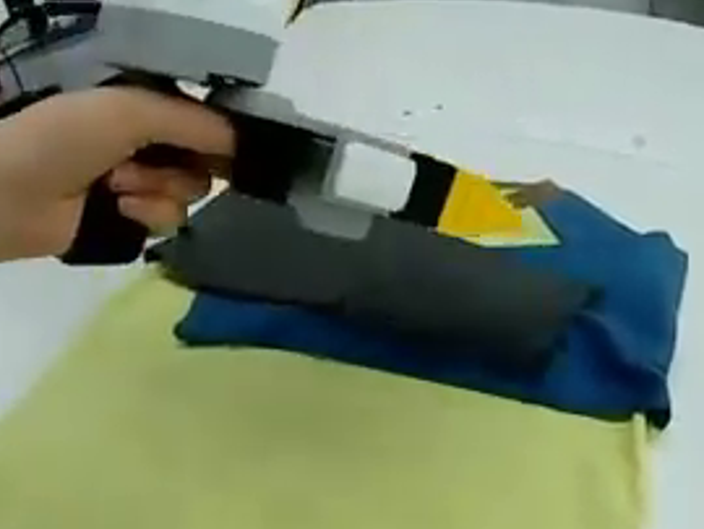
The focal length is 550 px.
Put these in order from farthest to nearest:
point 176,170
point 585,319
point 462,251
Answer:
1. point 462,251
2. point 585,319
3. point 176,170

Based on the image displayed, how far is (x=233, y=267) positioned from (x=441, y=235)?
0.462ft

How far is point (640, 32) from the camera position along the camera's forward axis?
2.425 ft

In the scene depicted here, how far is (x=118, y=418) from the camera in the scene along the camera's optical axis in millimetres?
285

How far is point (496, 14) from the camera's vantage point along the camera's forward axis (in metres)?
0.871

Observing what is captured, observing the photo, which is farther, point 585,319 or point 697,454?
point 585,319

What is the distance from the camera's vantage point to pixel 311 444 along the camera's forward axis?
0.831 feet

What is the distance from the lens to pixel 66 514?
0.780ft

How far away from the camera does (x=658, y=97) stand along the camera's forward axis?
20.78 inches

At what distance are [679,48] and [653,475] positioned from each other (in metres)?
0.725

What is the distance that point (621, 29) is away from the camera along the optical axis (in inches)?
29.66

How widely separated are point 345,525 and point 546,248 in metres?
0.212

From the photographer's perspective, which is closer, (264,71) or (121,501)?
(264,71)

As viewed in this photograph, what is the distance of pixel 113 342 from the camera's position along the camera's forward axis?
0.339m

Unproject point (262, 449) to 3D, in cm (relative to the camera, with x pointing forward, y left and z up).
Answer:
(25.5, 4.4, -9.0)

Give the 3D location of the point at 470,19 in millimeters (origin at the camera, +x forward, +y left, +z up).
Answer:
(846, -197, 417)

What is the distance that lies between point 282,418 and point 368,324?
0.073m

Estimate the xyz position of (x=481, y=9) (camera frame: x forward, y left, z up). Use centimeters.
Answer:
(91.0, -23.2, 47.3)

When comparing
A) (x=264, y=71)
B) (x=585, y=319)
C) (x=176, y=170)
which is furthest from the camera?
(x=585, y=319)

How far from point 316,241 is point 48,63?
2.447m

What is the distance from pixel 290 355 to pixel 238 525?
104 millimetres

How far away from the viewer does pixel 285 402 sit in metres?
0.276
